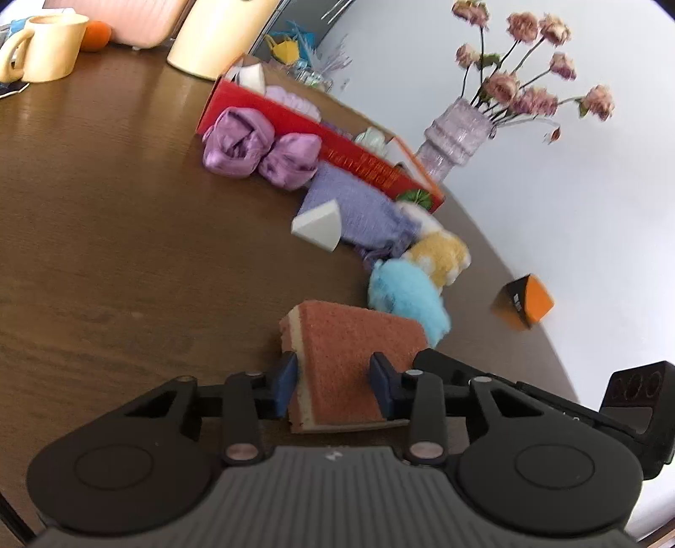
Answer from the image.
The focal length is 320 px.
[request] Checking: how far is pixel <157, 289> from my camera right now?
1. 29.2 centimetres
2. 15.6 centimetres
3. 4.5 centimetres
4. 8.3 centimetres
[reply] 2. 15.6 centimetres
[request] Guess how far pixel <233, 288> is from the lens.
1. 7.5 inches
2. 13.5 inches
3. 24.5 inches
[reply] 1. 7.5 inches
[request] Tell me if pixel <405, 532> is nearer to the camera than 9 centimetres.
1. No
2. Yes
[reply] 2. Yes
